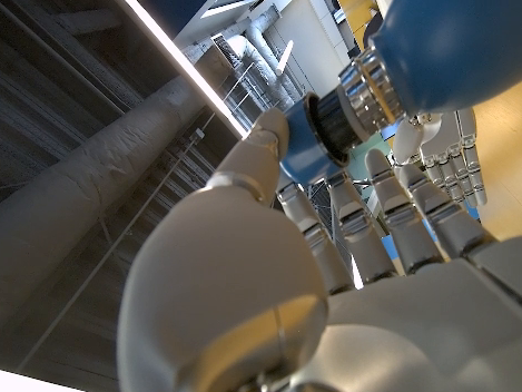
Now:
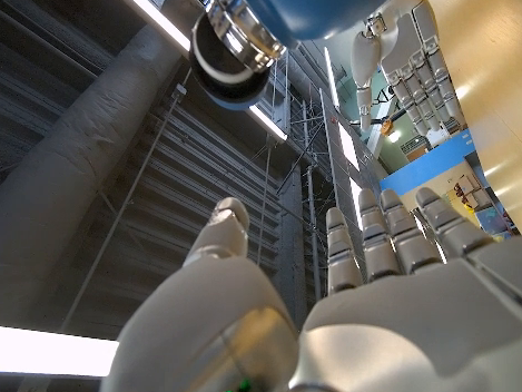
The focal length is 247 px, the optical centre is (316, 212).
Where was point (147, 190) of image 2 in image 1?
[146, 223]
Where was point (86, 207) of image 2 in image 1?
[83, 234]
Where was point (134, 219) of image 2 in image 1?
[126, 251]
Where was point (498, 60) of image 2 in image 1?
[516, 146]
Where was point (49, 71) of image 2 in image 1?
[81, 103]
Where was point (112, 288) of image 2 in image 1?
[87, 324]
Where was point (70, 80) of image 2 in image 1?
[98, 114]
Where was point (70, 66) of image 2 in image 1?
[101, 101]
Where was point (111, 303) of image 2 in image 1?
[82, 341]
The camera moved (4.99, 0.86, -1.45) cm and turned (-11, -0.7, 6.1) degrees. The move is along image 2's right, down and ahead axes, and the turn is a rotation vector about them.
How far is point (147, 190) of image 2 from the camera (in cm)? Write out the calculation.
In image 1: (146, 223)
Lens distortion: small
With the camera's turn undone = (146, 223) rotated by (11, 0.7, -6.1) degrees = (150, 193)
Disparity in x = 150 - 147 = 3 px, too small to triangulate
Estimated depth: about 290.9 cm
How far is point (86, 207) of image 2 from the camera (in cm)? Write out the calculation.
In image 1: (83, 234)
Lens distortion: small
With the camera's turn undone = (83, 234) rotated by (11, 0.7, -6.1) degrees = (92, 211)
Disparity in x = 92 - 86 = 6 px, too small to triangulate
Estimated depth: about 160.4 cm
